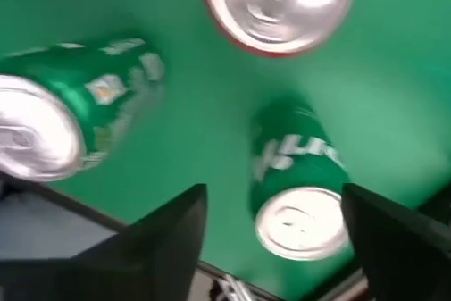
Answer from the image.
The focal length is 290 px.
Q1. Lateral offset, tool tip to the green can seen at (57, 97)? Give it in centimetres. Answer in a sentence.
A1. Measured sideways from the fingers, the position of the green can seen at (57, 97) is 10 cm to the left.

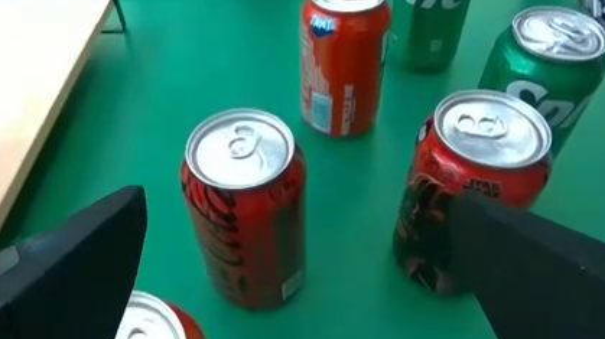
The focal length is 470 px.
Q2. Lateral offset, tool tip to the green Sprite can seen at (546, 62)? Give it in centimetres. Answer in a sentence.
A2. Measured sideways from the fingers, the position of the green Sprite can seen at (546, 62) is 16 cm to the right.

